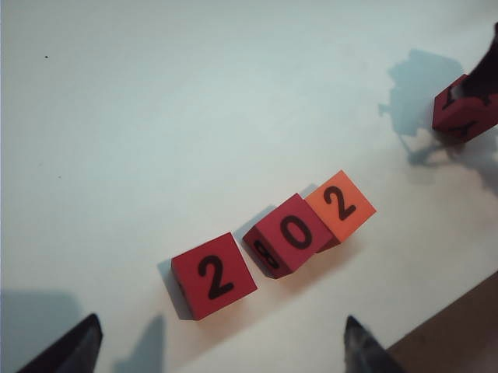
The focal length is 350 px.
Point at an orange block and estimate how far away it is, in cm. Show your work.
Position in the image: (338, 202)
Edges: (323, 184), (358, 227)
Size in the image = √((358 − 323)² + (227 − 184)²) = 55 px
Physical size ≈ 4.8 cm
Distance from the camera = focal length × physical size ÷ size in the image = 350 × 4.8 ÷ 55 = 30.5 cm
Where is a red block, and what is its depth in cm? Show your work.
Position in the image: (212, 273)
Edges: (182, 290), (243, 261)
Size in the image = √((243 − 182)² + (290 − 261)²) = 68 px
Physical size ≈ 5.1 cm
Distance from the camera = focal length × physical size ÷ size in the image = 350 × 5.1 ÷ 68 = 26.2 cm
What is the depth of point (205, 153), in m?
0.36
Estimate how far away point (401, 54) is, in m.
0.48
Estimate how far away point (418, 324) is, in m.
0.35
